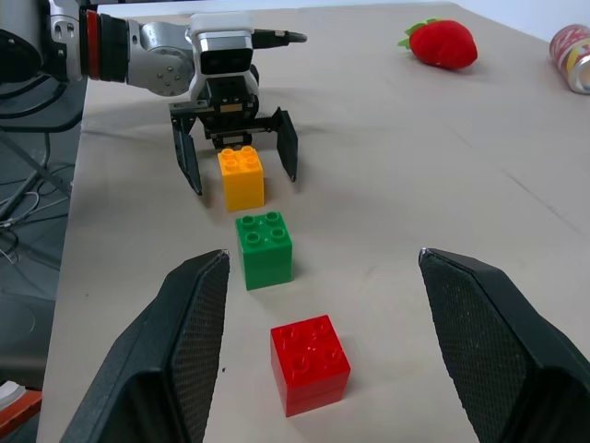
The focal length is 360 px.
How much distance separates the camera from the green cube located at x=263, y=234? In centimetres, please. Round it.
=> 23
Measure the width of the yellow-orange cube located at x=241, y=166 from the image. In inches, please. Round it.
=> 1
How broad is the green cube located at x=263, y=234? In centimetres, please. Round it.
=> 3
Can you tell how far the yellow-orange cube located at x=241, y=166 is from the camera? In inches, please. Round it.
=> 11
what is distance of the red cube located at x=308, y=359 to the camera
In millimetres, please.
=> 170
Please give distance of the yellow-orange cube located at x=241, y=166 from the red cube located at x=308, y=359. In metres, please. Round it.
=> 0.16
